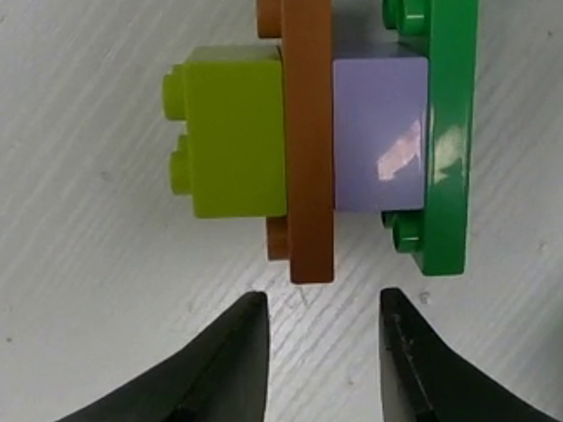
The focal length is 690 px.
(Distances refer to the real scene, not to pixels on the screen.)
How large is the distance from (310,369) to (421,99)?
90 mm

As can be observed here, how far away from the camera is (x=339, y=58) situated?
0.446 feet

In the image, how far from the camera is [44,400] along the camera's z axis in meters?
0.193

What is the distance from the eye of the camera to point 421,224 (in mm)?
146

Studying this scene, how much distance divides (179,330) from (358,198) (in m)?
0.071

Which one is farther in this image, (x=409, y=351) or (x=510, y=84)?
(x=510, y=84)

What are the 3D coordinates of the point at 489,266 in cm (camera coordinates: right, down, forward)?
(5.7, 1.5, 18.4)

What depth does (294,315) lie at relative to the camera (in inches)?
7.35

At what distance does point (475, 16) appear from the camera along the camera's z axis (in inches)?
5.18

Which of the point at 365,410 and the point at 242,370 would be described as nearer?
the point at 242,370

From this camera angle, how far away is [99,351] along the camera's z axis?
18.8cm

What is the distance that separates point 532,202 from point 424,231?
0.050 metres

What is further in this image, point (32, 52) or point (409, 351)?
point (32, 52)

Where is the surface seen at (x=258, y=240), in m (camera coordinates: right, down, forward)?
(-0.006, 0.008, 0.179)

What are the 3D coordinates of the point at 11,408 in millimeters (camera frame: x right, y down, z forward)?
(-73, 54, 193)

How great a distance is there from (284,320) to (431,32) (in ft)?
0.294

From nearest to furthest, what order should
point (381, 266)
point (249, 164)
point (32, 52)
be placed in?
point (249, 164)
point (32, 52)
point (381, 266)

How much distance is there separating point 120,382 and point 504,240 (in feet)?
0.366

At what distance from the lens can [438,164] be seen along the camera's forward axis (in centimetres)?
14.0

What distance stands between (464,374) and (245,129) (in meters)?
0.067

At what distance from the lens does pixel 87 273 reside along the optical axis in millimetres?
181

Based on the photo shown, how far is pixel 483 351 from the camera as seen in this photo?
19.3 cm

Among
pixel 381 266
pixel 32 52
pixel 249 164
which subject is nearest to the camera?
pixel 249 164
